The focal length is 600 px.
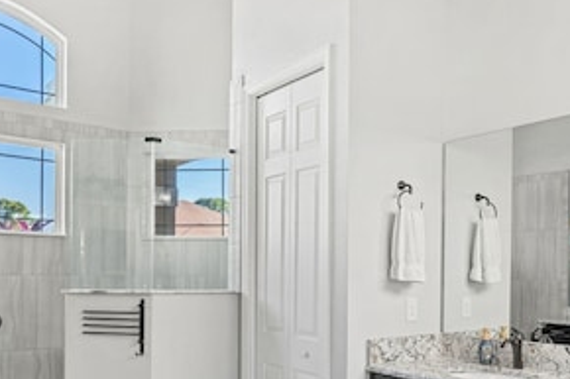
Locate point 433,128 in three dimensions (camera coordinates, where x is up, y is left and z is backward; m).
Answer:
(0.33, -0.85, -3.39)

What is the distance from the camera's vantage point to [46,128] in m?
5.29

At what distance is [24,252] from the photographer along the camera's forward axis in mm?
5040

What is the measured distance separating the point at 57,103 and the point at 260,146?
2326mm

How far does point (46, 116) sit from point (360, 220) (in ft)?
10.9

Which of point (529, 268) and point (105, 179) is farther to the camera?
point (105, 179)

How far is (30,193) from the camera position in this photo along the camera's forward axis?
5228mm

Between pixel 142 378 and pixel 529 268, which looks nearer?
pixel 529 268

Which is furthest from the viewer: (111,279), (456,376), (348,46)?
(111,279)

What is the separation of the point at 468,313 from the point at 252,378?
4.76 feet

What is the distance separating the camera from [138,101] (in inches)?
223

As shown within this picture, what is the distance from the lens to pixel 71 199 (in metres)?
3.95

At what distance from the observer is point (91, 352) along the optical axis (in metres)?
3.69

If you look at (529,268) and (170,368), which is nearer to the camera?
(529,268)

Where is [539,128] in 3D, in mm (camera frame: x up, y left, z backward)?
(303, -1296, -2991)

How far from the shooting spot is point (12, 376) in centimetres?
485

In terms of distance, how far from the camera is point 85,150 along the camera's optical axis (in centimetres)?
405

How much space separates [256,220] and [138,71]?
8.08 ft

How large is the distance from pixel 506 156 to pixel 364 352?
1282 millimetres

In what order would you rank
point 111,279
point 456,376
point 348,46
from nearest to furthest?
point 456,376, point 348,46, point 111,279

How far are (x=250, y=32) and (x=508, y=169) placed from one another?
1919 millimetres

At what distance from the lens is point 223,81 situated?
5522 millimetres

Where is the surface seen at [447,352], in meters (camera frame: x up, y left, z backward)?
(-0.91, -0.91, -3.18)
